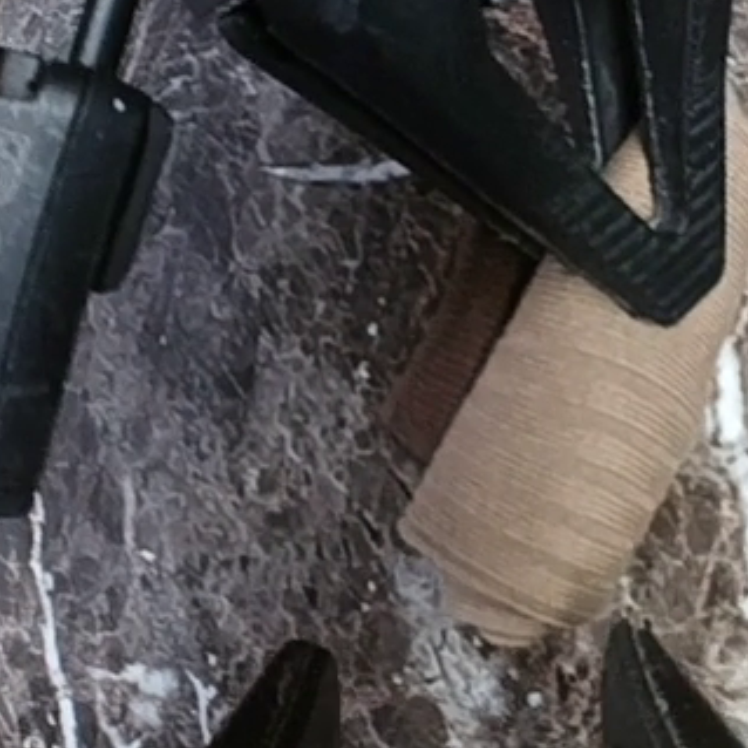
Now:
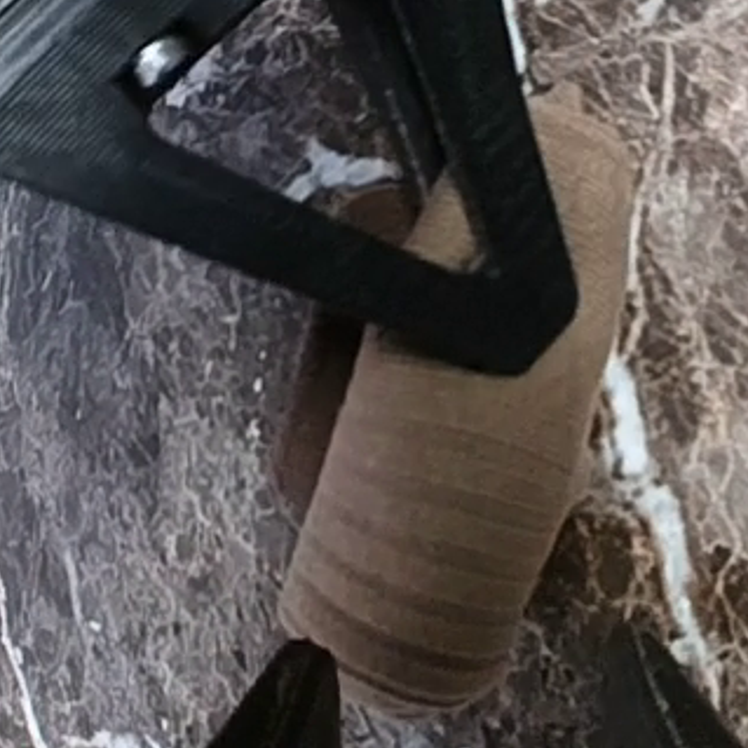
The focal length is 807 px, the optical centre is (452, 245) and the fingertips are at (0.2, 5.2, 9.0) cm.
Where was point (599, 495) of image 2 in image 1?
[696, 459]
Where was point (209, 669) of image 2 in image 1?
[275, 605]
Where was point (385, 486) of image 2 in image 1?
[551, 419]
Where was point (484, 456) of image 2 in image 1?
[640, 393]
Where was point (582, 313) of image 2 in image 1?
[723, 283]
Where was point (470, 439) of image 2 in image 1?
[631, 376]
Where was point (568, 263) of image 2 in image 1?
[724, 237]
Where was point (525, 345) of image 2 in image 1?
[683, 300]
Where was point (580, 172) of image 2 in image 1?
[740, 163]
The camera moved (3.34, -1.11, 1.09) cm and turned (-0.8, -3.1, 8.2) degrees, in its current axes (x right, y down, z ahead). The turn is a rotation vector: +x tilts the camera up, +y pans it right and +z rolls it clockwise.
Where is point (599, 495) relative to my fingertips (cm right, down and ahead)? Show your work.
In image 1: (696, 459)
Lens distortion: noticeable, but triangulation still works here
With the camera's turn undone = (696, 459) rotated by (0.8, 3.1, -8.2) degrees = (771, 410)
Disparity in x = 771 - 599 = 172 px
Pixels from centre = 771 - 452 = 319 px
Depth = (focal length · move right - pixels from centre · move ahead) / disparity = (807 · 3.34 - 319 · 1.09) / 172 = (2695.38 - 347.71) / 172 = 2347.67 / 172 = 13.6 cm
Right of the camera ≈ 2.6 cm
Down from the camera ≈ 4.5 cm
From the fingertips = (right, down, depth) - fingertips = (2.6, 4.5, 13.6) - (0.2, 5.2, 9.0) = (2.4, -0.7, 4.6) cm
Would closing now pinch that exact spot? no
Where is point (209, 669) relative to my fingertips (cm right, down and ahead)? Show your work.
In image 1: (275, 605)
Lens distortion: too large to triangulate
Estimated depth ≈ 14.9 cm
Right of the camera ≈ -5.1 cm
Down from the camera ≈ 9.0 cm
From the fingertips = (right, down, depth) - fingertips = (-5.1, 9.0, 14.9) - (0.2, 5.2, 9.0) = (-5.3, 3.8, 5.9) cm
Would closing now pinch that exact spot? no
